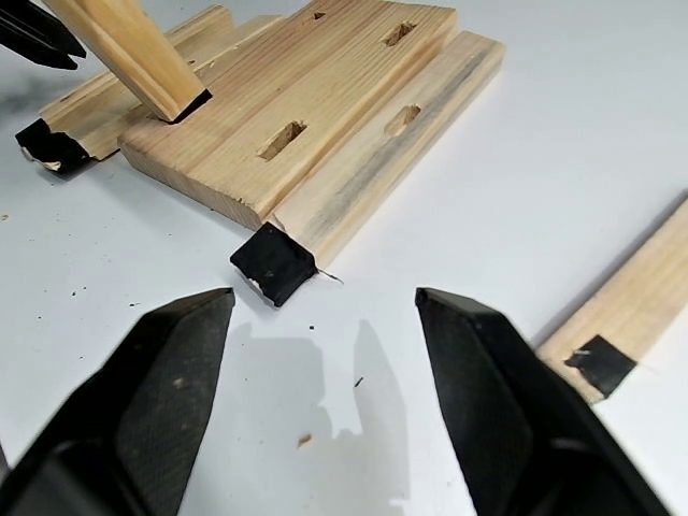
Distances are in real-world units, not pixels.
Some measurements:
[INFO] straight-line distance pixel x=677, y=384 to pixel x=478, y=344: 4.2 inches
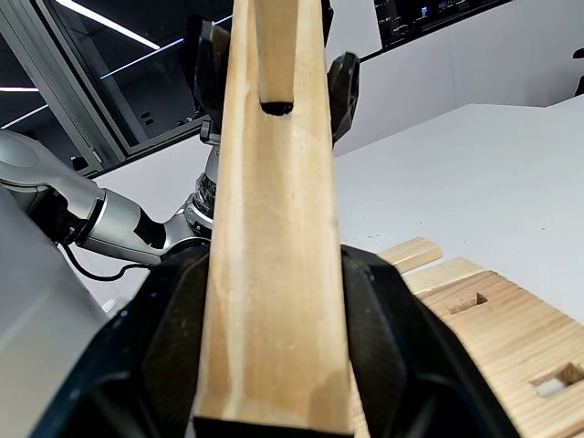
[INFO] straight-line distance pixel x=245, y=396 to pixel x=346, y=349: 1.1 inches
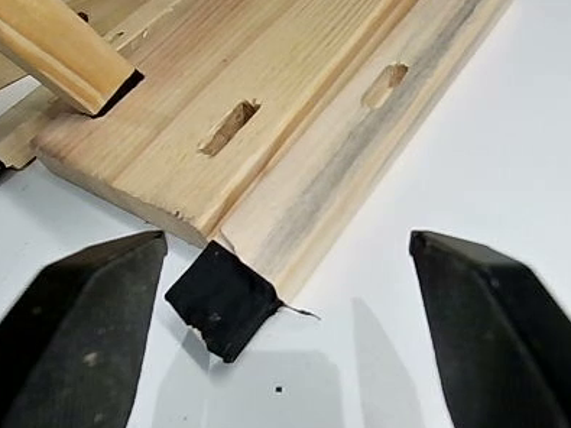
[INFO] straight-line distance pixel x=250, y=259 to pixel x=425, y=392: 2.8 inches
